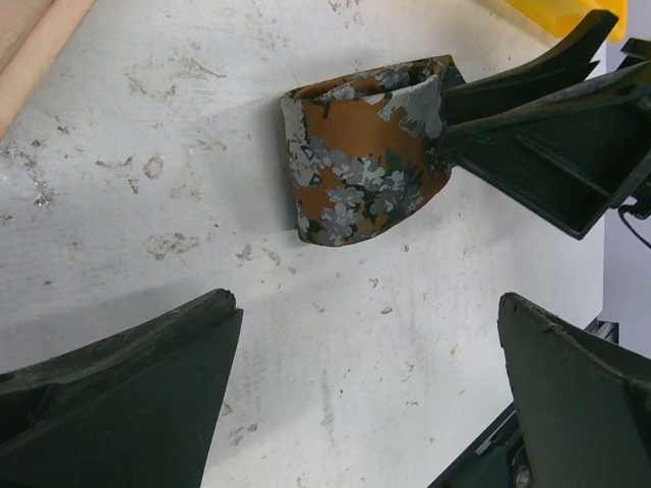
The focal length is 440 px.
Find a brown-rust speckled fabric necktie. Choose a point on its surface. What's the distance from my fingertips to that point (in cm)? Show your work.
Where the fingertips would meet: pixel (365, 299), depth ≈ 14.9 cm
Brown-rust speckled fabric necktie: pixel (363, 121), depth ≈ 17.7 cm
Ahead = object depth − fingertip depth = 17.7 − 14.9 = 2.8 cm
Right of the fingertips ≈ -0.2 cm
Down from the fingertips ≈ -6.8 cm
Total distance = √(ahead² + right² + down²) = √(2.8² + (-0.2)² + (-6.8)²) = 7.4 cm
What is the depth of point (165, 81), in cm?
17.7
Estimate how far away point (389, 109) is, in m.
0.179
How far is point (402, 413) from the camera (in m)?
0.313
